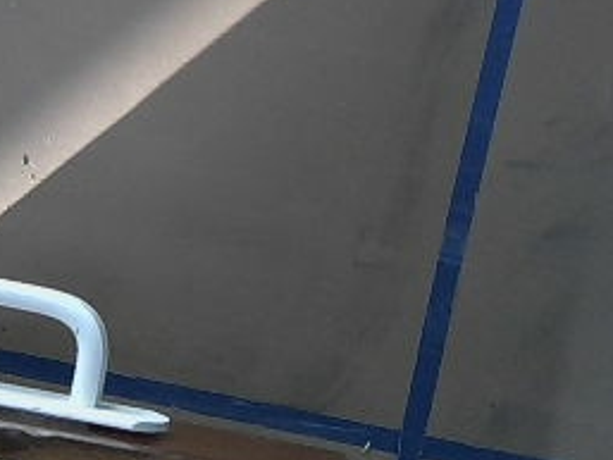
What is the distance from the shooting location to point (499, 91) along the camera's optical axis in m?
0.436

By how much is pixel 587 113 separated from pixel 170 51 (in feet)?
0.537

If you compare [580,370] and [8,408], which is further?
[580,370]

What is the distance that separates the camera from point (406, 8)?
434 mm

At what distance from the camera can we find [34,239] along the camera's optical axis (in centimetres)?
43.8

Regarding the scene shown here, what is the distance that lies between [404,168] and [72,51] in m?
0.138

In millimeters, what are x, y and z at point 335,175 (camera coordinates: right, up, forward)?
(11, 21, 438)

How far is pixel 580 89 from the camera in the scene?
1.432 feet

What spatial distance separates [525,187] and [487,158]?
1.9cm

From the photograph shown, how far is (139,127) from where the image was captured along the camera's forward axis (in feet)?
1.429

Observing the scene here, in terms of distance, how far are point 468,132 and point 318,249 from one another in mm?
74

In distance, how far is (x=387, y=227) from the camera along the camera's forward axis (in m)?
0.439

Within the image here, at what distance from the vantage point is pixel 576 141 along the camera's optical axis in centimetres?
43.8

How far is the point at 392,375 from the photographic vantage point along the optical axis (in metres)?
0.442

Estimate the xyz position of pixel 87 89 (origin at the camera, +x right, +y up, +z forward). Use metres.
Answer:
(-0.086, 0.055, 0.435)

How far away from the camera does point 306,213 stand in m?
0.438

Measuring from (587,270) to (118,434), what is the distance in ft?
0.739

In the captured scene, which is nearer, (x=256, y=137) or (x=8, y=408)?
(x=8, y=408)

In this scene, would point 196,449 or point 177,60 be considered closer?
point 196,449

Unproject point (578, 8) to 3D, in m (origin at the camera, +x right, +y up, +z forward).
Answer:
(0.104, 0.085, 0.434)

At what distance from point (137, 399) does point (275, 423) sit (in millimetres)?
57
